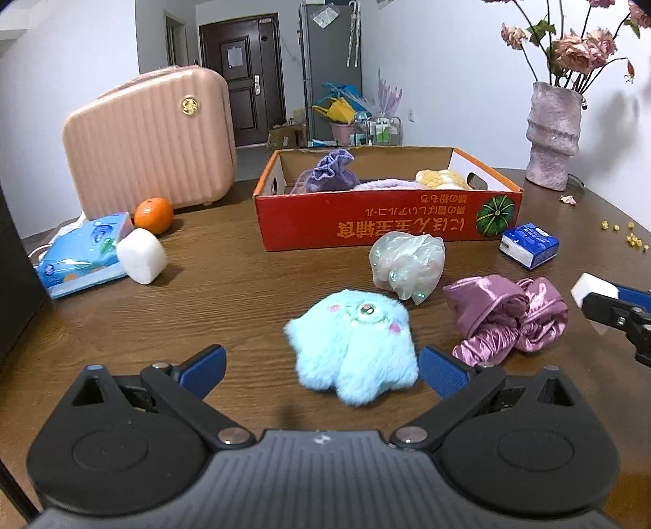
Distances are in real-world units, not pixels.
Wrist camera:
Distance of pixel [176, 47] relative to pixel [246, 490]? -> Approximately 4.30m.
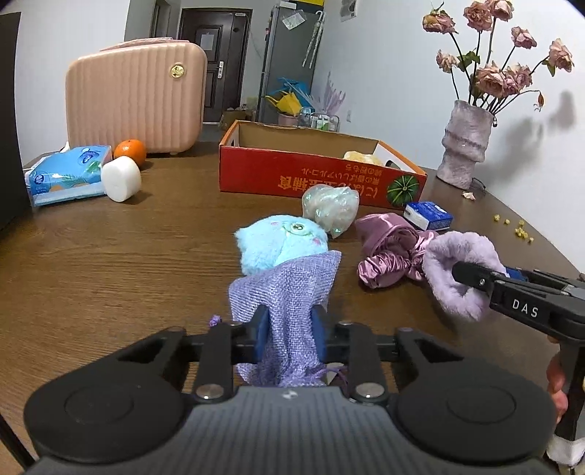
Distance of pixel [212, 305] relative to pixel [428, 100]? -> Approximately 1.27m.
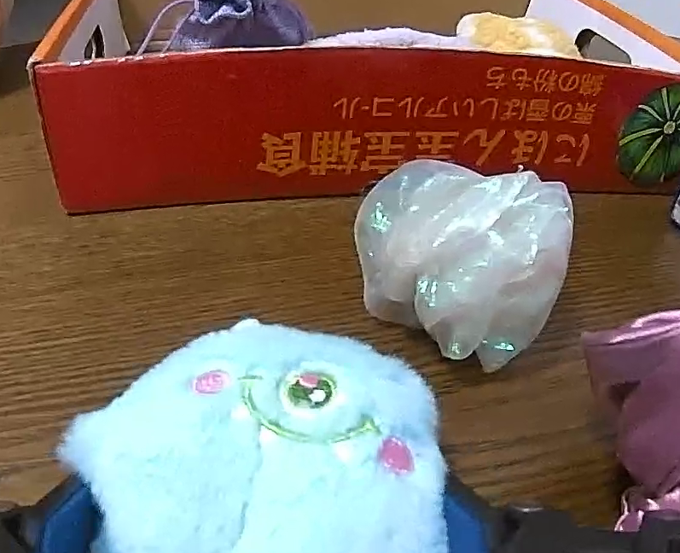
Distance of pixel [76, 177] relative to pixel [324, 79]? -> Approximately 0.11m.
